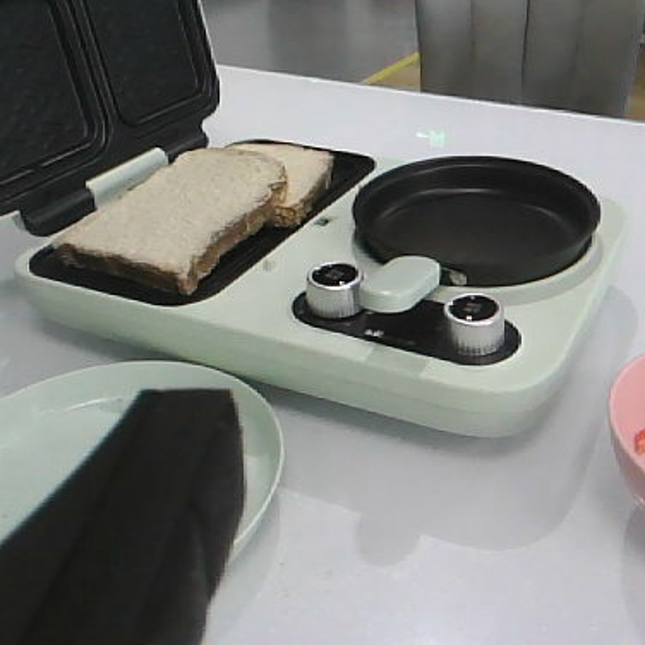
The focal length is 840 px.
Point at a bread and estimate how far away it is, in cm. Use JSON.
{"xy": [167, 232], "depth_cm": 52.6}
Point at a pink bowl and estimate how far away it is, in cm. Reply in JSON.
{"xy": [642, 391], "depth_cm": 43.6}
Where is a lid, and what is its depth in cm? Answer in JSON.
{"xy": [52, 60], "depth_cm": 57.7}
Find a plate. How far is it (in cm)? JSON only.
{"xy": [2, 460], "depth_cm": 45.1}
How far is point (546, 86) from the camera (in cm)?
187.9
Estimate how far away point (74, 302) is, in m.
0.514
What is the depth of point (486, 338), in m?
0.437
